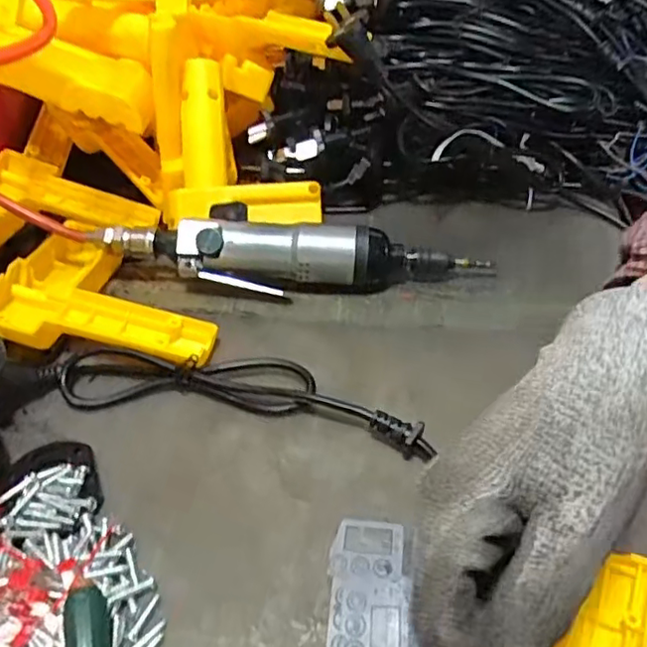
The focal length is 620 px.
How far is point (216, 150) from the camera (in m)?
0.415
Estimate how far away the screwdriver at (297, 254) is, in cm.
42.4
